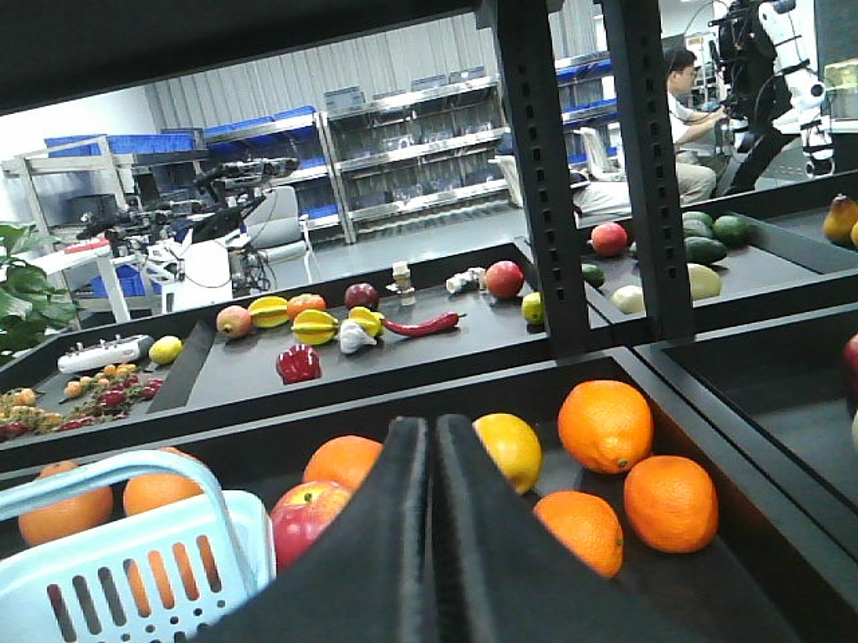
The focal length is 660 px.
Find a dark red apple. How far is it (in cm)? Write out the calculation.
Position in the image: (358, 294)
Edge pixels: (345, 296), (378, 296)
Span in pixels = 378 − 345 = 33 px
Physical span ≈ 7.3 cm
Distance = focal length × physical span ÷ span in pixels = 660 × 7.3 ÷ 33 = 146.0 cm
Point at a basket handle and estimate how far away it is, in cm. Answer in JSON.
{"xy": [43, 492], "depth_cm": 31.5}
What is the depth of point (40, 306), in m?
2.388
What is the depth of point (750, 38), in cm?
228.2
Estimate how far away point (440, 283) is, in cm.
157.9
